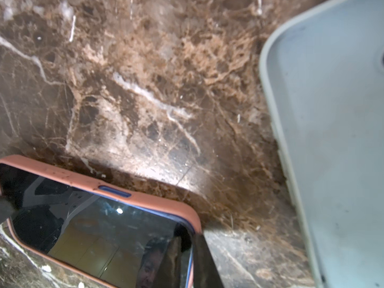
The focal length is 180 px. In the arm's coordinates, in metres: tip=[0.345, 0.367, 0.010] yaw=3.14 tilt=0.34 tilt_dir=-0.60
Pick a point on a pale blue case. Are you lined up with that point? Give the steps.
Pale blue case: pixel (359, 151)
Going straight down, the gripper lands at: (186, 243)
Offset right in the picture ≈ 0.070 m
Offset up in the picture ≈ 0.052 m
Picture right, in the arm's axes = (cos(yaw), sin(yaw)) = (cos(3.14), sin(3.14)) = (-1.000, 0.002)
Picture up, in the arm's axes = (-sin(yaw), cos(yaw)) = (-0.002, -1.000)
Move = offset right · picture right + offset up · picture up = 0.070 · (-1.000, 0.002) + 0.052 · (-0.002, -1.000) = (-0.070, -0.052) m
New position = tip + move = (0.345, 0.367) + (-0.070, -0.052) = (0.275, 0.315) m
Distance to move = √((-0.070)² + (-0.052)²) = 0.087 m
Lined up (within 0.02 m)? 0.087 ≥ 0.02, so no
